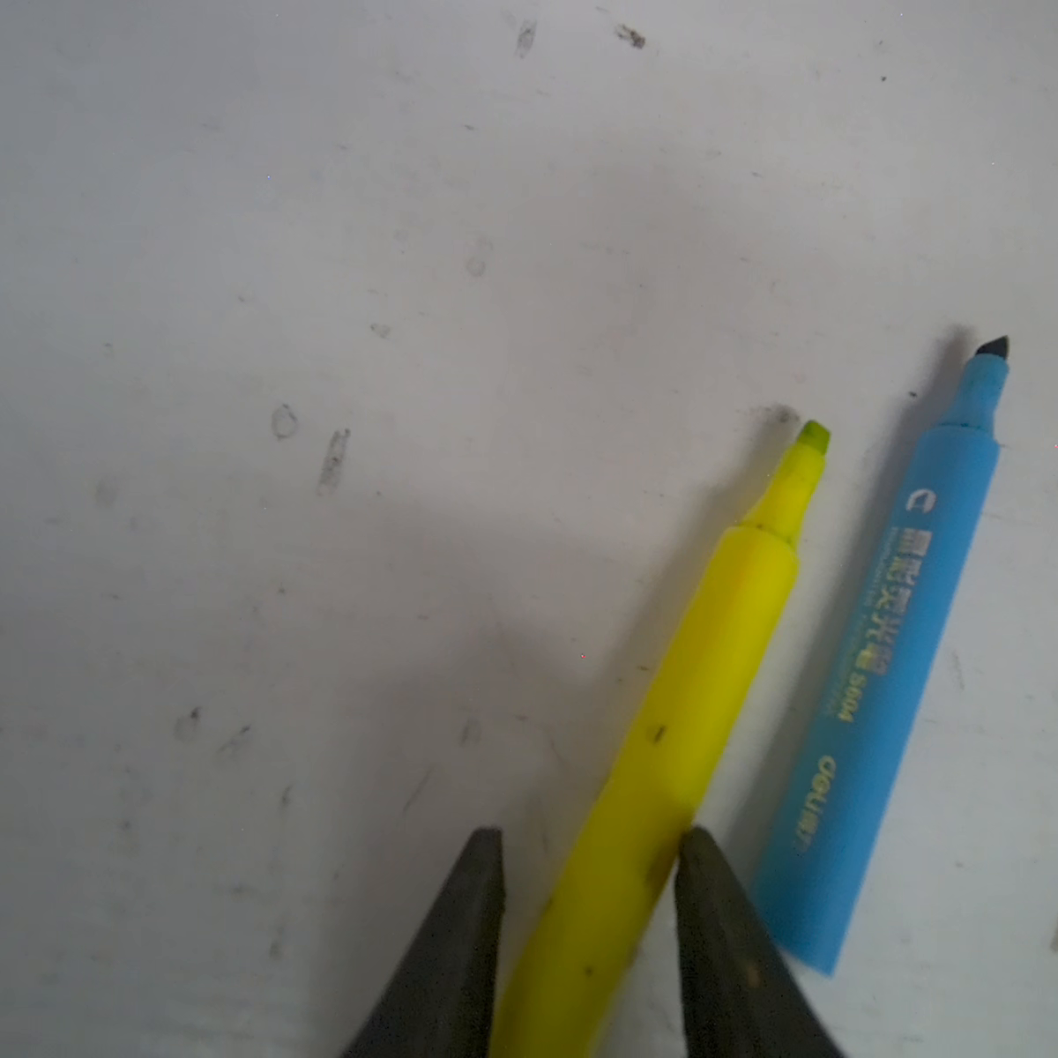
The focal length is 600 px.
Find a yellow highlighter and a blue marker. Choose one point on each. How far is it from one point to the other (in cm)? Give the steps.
Yellow highlighter: pixel (589, 931), depth ≈ 9.0 cm
Blue marker: pixel (813, 868), depth ≈ 9.6 cm
Offset across the image ≈ 3.6 cm
Depth offset = 9.6 - 9.0 = 0.6 cm
Total distance = √(offset across the image² + depth offset²) = √(3.6² + 0.6²) = 3.6 cm
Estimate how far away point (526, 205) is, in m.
0.120
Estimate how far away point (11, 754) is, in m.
0.089
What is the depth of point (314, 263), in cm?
11.0
